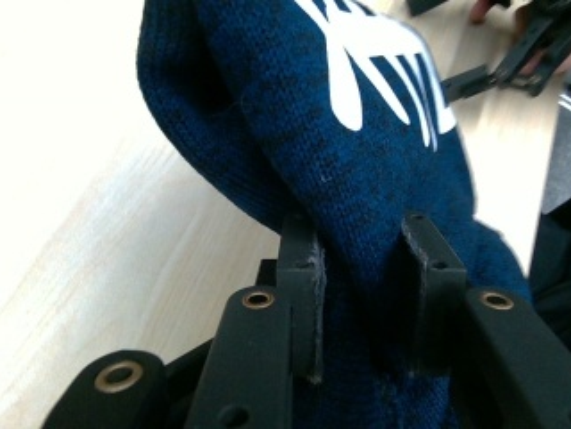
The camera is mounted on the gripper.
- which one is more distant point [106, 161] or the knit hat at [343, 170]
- point [106, 161]
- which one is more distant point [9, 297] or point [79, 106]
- point [79, 106]
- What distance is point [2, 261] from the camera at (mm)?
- 214 millimeters
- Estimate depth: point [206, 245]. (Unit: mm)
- 235 millimeters
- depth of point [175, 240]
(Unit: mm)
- 233 millimeters
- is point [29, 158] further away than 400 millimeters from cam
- no
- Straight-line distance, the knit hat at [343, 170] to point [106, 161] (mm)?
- 196 millimeters
